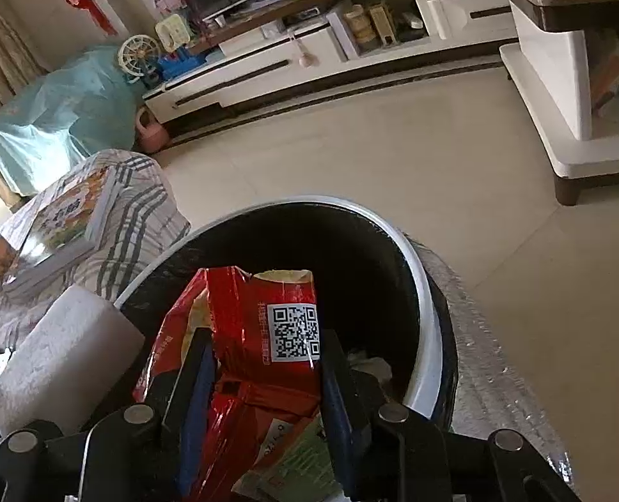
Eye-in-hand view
> Calculate the distance from the surface at (431, 198) to the surface at (457, 22). Report lengths in m.
0.779 meters
> How far is the surface at (286, 338) from the surface at (403, 244), in m?
0.086 meters
> I want to know how far the surface at (62, 472) is from the camera. Report lengths in m.
0.059 meters
> Measure how far the surface at (266, 92) and the surface at (284, 68) are from each other. Report lengths in m.
0.159 meters
> For the surface at (403, 244) and the surface at (431, 198), whose distance to the camera is larger?
the surface at (431, 198)
> Find which of the surface at (457, 22) and the surface at (286, 338) lies farther from the camera.
the surface at (457, 22)
> please estimate depth for the surface at (266, 92)
Report lengths in m.
1.689 meters
> How far back from the lens is the surface at (284, 68), in m?
1.574 meters
